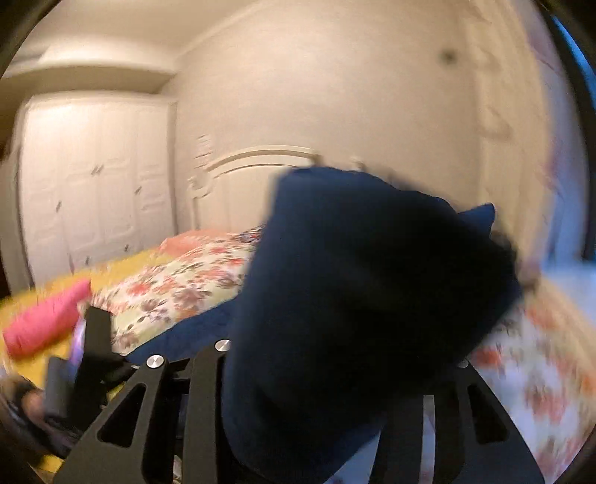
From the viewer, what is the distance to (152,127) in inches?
69.95

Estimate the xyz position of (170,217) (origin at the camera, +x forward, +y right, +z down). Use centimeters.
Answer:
(222.4, -143.3, -30.1)

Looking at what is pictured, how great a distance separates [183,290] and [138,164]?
2.056 meters

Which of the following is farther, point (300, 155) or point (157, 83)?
point (157, 83)

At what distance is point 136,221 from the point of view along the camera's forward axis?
186.0cm

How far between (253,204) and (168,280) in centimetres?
121.3

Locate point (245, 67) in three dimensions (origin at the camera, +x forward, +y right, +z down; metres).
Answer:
(1.435, -0.457, -1.466)

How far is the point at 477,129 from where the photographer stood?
2.830 ft

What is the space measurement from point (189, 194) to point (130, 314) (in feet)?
6.192

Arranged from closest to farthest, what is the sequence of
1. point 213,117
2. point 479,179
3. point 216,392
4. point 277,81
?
1. point 216,392
2. point 479,179
3. point 277,81
4. point 213,117

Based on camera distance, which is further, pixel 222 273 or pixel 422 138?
pixel 422 138

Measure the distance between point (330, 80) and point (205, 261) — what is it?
4.347 ft

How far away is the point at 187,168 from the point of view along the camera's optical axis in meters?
2.026

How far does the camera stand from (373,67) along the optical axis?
1034 millimetres

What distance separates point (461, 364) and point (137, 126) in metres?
2.600

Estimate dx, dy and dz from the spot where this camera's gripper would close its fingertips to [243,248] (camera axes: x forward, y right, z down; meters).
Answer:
(0.622, -0.191, -0.024)

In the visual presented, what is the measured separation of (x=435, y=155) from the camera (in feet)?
3.419

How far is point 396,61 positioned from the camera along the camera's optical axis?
0.953 metres

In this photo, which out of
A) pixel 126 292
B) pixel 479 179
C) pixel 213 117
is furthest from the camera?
pixel 213 117

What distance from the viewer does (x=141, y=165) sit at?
1.788m

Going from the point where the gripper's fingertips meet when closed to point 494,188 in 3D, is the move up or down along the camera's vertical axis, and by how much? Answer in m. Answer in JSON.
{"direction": "up", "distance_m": 0.281}

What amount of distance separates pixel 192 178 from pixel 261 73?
117.0cm

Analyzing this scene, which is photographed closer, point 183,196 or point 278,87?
point 278,87

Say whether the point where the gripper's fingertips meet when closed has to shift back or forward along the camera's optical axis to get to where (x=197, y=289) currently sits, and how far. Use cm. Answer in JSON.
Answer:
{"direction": "forward", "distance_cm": 36.9}

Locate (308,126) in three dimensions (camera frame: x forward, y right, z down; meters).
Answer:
(1.352, 0.053, -0.772)

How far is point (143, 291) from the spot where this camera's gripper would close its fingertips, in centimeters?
51.3

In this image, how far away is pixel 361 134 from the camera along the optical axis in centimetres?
121.6
